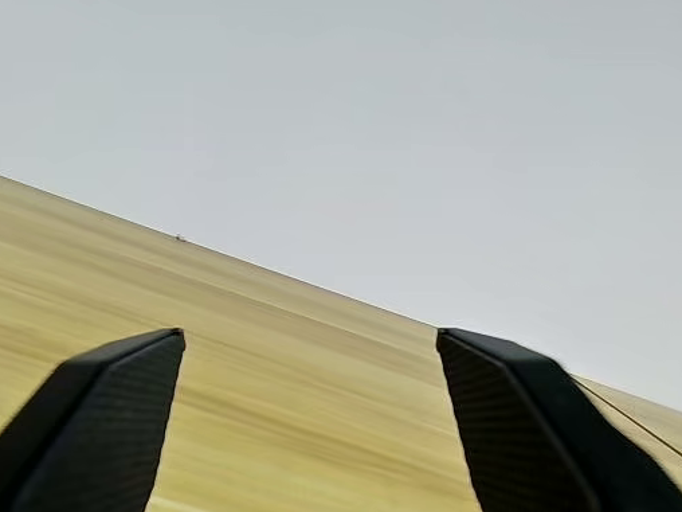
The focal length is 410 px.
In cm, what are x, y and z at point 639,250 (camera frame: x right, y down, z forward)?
(46.5, -0.6, 67.4)

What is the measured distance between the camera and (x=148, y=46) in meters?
0.63

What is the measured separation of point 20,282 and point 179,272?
7.80 inches

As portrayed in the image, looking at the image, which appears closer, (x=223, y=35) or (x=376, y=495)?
(x=376, y=495)

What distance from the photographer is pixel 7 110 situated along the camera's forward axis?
2.127ft

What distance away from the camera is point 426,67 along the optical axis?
0.64 meters

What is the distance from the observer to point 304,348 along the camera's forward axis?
1.483ft

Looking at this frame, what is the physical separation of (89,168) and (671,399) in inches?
41.62

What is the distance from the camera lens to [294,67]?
632mm

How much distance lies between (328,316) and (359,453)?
11.76 inches

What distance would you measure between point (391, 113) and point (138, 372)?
2.079 feet

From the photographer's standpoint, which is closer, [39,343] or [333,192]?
[39,343]

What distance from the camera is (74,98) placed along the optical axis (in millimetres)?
645

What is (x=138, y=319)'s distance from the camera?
38.2cm

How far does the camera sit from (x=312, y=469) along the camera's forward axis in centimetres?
26.8

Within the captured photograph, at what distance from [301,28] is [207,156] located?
0.23 m

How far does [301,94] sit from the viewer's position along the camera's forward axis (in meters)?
0.64

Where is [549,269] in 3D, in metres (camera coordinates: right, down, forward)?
(0.343, 0.025, 0.699)

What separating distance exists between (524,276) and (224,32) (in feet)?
1.96

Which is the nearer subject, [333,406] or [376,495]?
[376,495]

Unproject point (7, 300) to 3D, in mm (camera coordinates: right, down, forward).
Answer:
(-288, 38, 332)

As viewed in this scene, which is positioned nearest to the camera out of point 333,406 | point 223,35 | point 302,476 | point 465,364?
point 465,364

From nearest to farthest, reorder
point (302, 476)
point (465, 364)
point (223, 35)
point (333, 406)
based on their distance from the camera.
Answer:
point (465, 364), point (302, 476), point (333, 406), point (223, 35)
